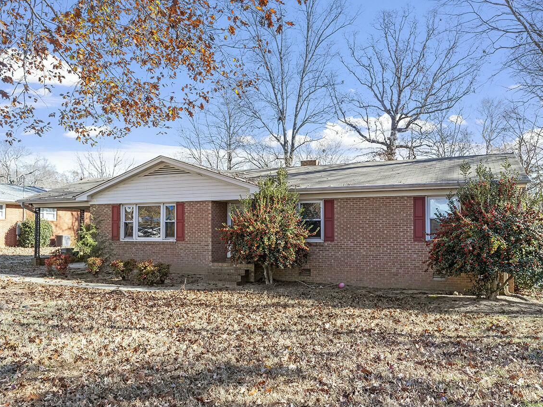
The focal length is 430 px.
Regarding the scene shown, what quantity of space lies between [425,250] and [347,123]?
1967 centimetres

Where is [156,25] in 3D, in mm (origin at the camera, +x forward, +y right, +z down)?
(9382, -2544, -3934)

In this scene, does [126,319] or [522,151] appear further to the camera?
[522,151]

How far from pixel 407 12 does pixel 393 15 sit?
3.05 ft

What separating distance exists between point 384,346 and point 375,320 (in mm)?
1752

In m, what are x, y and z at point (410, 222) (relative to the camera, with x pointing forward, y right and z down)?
(11.83, 3.84, 0.54)

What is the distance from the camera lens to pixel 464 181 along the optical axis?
11.0 meters

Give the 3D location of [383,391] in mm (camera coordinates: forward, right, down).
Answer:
(4477, 1169, 1976)

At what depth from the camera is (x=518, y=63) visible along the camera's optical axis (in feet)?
43.7

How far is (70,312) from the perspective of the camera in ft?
26.9

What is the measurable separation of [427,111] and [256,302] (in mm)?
22964

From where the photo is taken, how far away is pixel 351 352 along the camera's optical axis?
581 centimetres

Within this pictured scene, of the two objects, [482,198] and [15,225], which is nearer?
[482,198]

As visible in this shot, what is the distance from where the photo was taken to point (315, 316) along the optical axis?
323 inches

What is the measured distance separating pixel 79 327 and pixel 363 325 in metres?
4.76

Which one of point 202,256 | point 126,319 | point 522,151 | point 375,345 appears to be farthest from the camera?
point 522,151

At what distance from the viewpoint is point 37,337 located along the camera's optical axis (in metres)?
6.31

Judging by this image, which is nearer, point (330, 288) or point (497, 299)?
point (497, 299)

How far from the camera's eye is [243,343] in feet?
20.5

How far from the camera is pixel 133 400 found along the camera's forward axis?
4.24 metres

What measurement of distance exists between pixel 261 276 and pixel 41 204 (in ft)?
33.6

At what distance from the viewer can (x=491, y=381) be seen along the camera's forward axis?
15.7ft

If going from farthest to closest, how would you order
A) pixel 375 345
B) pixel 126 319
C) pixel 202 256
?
pixel 202 256, pixel 126 319, pixel 375 345
